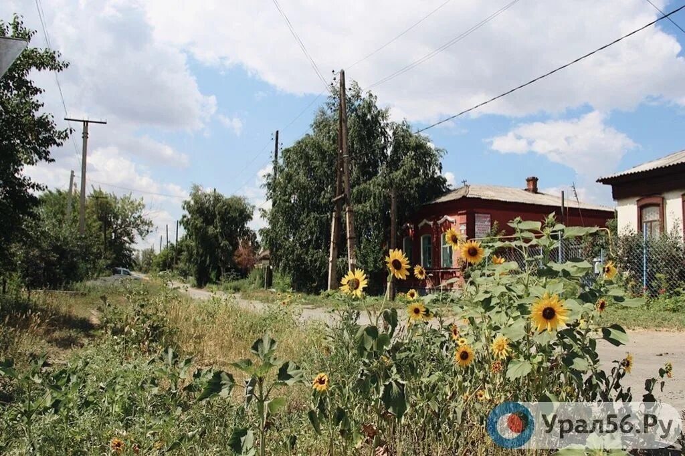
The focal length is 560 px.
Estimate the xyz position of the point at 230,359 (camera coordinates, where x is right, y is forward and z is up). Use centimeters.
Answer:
(-130, 655, -153)

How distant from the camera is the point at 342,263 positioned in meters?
24.8

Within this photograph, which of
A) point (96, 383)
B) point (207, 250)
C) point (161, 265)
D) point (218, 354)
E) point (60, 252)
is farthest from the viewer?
point (161, 265)

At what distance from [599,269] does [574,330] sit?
1.01 meters

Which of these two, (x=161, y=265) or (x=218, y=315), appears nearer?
(x=218, y=315)

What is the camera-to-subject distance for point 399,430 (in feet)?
9.22

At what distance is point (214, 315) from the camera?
8.71m

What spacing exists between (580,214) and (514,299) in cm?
2574

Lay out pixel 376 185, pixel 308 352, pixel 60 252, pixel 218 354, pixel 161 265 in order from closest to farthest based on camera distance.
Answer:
pixel 308 352 < pixel 218 354 < pixel 60 252 < pixel 376 185 < pixel 161 265

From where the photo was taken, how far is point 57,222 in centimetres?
2267

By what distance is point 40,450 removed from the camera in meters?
2.59

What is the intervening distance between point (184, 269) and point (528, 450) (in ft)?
141

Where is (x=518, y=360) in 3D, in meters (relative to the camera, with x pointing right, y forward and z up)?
(0.88, 2.81, -0.66)

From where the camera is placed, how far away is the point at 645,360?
7.55 m

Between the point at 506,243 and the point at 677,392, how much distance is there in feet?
11.6

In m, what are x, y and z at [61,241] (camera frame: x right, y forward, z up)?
(-9.60, 19.27, -0.45)

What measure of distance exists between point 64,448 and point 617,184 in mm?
20363

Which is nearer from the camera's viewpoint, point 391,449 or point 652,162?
point 391,449

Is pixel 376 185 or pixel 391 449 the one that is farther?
pixel 376 185

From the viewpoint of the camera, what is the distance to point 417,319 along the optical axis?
333cm

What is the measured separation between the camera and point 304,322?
8.38 metres

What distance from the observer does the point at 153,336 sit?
22.8 feet

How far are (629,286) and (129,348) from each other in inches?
501
